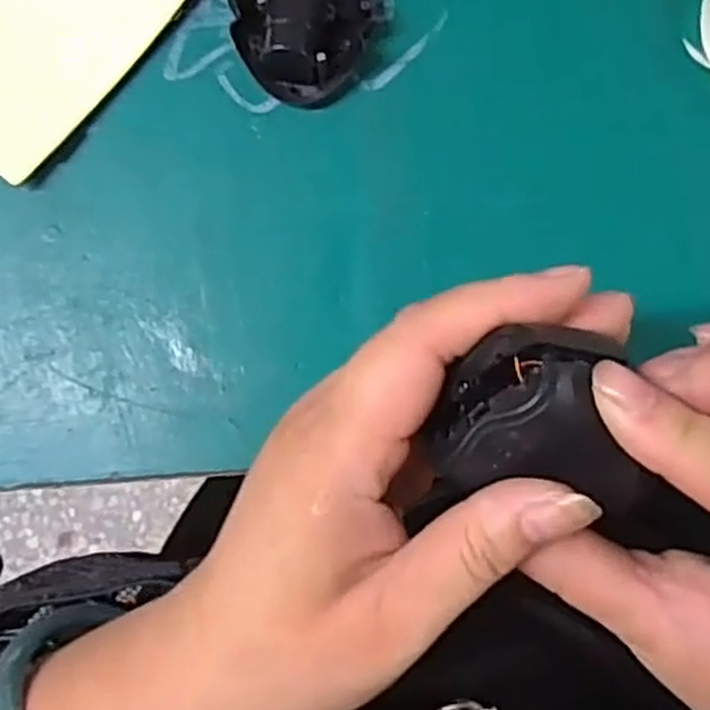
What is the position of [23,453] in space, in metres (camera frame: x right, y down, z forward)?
(-0.122, 0.035, 0.317)

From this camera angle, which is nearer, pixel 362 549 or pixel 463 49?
pixel 362 549

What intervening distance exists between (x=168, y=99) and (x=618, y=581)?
0.238 m

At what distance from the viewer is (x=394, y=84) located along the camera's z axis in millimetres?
322

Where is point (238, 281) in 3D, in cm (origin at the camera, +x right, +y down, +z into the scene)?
(-4.4, -2.9, 31.9)

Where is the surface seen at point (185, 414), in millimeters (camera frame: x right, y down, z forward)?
(-64, 22, 320)

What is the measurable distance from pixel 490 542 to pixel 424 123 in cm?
18.8

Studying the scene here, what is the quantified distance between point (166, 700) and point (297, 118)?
8.17 inches

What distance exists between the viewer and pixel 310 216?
0.319 m

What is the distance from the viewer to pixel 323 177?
12.55 inches

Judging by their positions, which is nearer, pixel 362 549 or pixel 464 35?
pixel 362 549

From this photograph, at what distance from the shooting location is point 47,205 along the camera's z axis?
1.050 ft

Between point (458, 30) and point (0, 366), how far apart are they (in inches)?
8.75

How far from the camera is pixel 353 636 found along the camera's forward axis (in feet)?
0.657

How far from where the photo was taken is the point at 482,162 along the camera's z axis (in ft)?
1.081

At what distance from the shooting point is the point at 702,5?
0.321 metres

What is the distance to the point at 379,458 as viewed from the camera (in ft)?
0.650

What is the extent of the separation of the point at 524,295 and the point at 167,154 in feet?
0.581

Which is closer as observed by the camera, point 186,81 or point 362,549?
point 362,549

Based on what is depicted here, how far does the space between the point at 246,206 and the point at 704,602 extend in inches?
8.24

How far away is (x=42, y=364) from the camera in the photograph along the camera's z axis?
1.049ft
